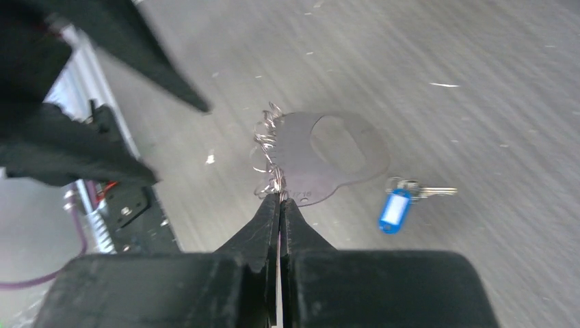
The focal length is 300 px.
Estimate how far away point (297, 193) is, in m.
0.347
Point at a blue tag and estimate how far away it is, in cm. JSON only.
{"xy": [391, 220], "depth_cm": 30.2}
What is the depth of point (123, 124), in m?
0.467
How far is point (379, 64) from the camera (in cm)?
33.6
